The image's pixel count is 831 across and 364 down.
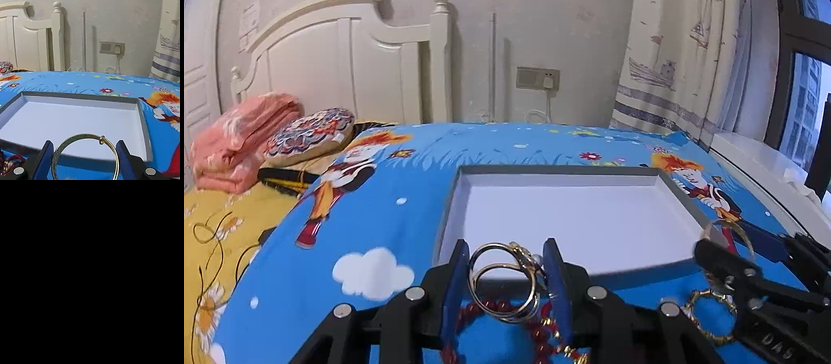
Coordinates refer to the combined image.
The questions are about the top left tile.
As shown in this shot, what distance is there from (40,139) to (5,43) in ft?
3.880

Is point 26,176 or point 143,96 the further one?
point 143,96

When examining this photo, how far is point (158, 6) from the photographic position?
77.7 centimetres

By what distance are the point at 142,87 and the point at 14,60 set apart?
1.094m

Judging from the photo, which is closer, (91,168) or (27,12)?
(91,168)

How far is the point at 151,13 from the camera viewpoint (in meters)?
0.811

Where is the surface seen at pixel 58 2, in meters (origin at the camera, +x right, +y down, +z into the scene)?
(-0.209, -0.637, 0.854)

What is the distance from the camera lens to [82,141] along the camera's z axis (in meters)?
0.224

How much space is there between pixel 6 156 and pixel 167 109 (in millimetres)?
367

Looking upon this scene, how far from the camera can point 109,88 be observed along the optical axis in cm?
43.1

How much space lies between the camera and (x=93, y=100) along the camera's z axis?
316 mm

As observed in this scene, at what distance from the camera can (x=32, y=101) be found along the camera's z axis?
34.2 cm

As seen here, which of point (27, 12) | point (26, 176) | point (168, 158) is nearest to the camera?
point (26, 176)

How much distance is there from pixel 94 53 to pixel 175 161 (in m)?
0.920

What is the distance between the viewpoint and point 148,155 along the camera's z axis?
0.162 m

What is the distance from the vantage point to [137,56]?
0.953m

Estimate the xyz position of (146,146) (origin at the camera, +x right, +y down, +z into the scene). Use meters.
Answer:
(0.085, 0.081, 0.187)
